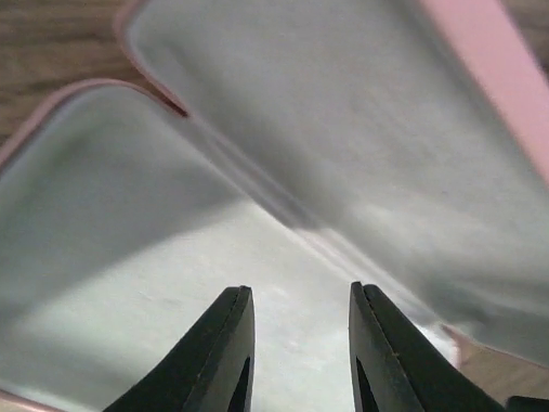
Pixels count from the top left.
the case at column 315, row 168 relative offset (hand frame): Right 0 cm, up 2 cm and forward 4 cm.
